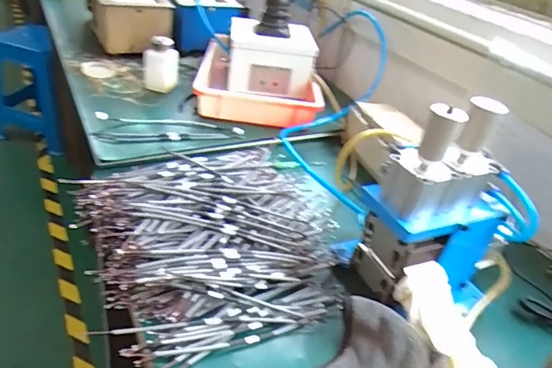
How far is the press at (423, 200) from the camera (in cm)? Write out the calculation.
Endpoints: (380, 110), (380, 292)
Physical span: about 20.8 cm
Span in pixels = 292 - 110 = 182 px
Focal length: about 430 px
Depth = focal length * physical span / span in pixels = 430 * 20.8 / 182 = 49.1 cm
